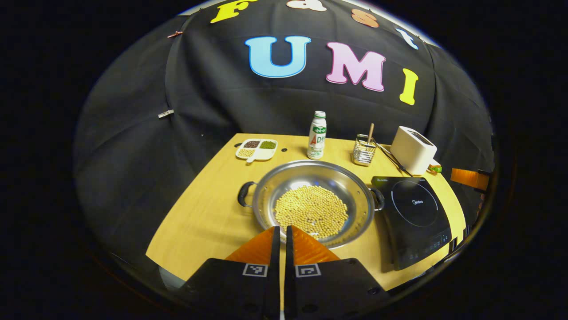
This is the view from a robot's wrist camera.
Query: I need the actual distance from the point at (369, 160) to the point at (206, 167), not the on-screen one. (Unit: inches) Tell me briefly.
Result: Close to 25.6 inches.
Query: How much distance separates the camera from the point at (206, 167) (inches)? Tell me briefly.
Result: Depth: 19.5 inches.
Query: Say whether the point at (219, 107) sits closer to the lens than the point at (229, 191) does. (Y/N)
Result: N
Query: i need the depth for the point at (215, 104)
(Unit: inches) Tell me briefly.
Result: Depth: 25.4 inches.
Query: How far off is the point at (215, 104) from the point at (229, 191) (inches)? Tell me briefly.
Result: My estimate is 21.9 inches.
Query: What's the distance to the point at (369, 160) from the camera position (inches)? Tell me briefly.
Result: The depth is 19.7 inches.
